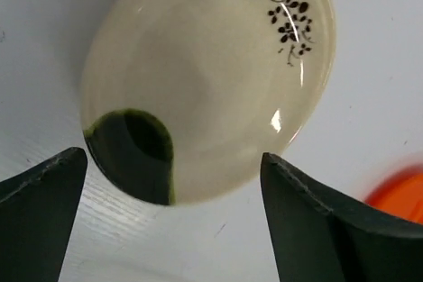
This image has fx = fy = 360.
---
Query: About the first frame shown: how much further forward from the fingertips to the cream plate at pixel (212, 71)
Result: 7.1 centimeters
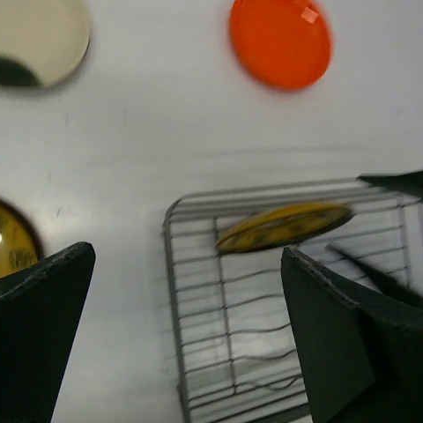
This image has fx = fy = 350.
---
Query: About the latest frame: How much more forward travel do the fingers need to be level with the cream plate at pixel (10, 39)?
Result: 27.8 centimeters
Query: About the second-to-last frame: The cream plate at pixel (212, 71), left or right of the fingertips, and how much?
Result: right: 2.2 centimeters
